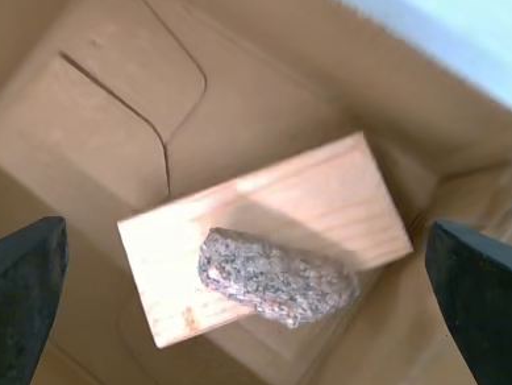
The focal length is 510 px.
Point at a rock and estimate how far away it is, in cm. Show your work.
Pixel: (292, 286)
Opposite edges: (198, 260), (349, 303)
Size in pixels = sqrt((349 - 198)^2 + (303 - 260)^2) = 157 px
Physical size: about 6.3 cm
Distance from the camera = focal length * physical size / size in pixels = 510 * 6.3 / 157 = 20.5 cm
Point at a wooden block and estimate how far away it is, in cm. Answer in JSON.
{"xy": [321, 201], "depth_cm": 23.7}
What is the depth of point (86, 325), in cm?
27.4
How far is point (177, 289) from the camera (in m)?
0.23
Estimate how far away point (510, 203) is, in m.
0.18
